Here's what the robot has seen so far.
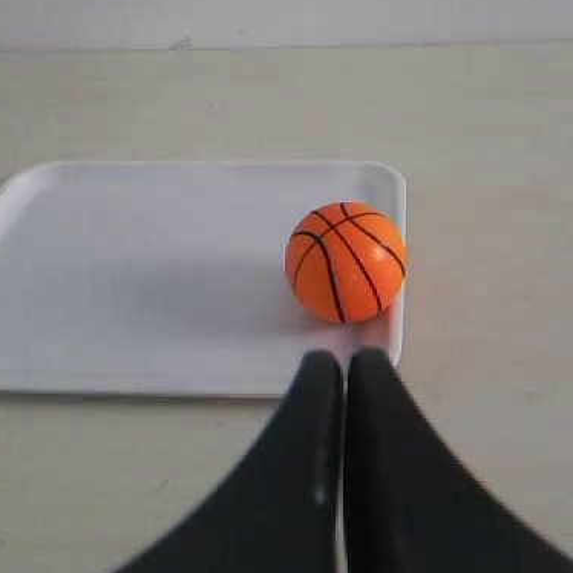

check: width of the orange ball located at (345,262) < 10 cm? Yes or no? Yes.
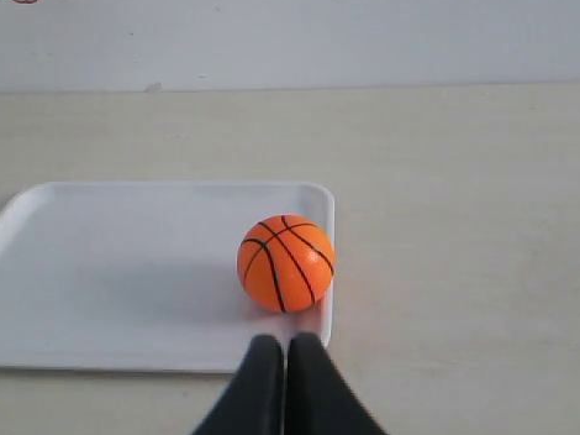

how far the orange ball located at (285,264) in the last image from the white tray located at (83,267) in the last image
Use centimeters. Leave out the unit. 17.1
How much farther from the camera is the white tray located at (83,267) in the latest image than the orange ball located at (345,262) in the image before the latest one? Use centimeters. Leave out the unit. 8.9
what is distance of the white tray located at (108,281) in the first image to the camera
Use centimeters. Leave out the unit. 42.6
